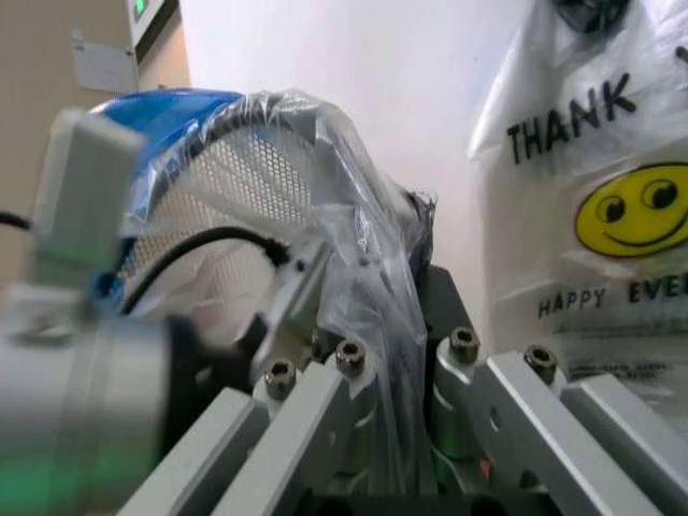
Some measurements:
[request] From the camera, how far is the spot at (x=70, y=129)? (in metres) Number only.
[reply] 0.120
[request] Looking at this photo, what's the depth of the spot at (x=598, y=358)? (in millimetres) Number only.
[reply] 358
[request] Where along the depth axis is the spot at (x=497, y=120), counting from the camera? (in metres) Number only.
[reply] 0.347
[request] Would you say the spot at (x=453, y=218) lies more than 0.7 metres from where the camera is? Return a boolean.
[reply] false
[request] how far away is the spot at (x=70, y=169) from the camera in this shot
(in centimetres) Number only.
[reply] 12.2
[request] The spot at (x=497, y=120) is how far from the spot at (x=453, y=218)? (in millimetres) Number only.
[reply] 143
